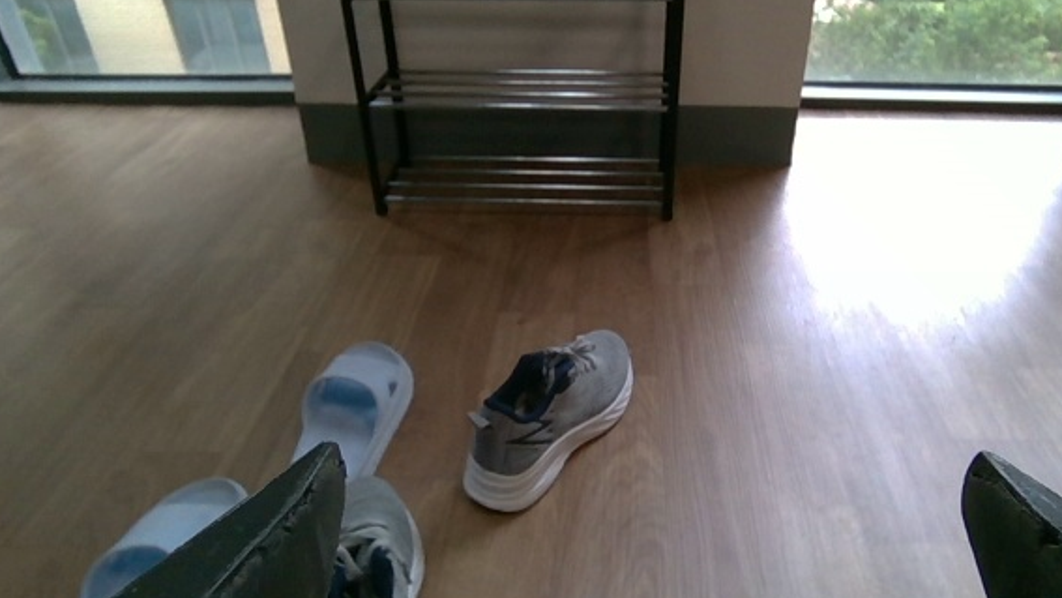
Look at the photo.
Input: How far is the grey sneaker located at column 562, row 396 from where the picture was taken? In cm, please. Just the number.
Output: 73.5
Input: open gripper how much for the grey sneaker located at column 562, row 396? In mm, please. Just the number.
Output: 96
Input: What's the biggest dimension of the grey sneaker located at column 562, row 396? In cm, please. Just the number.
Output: 23.3
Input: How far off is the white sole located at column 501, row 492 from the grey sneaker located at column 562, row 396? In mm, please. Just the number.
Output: 108
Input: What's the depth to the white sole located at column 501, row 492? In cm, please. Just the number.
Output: 70.1
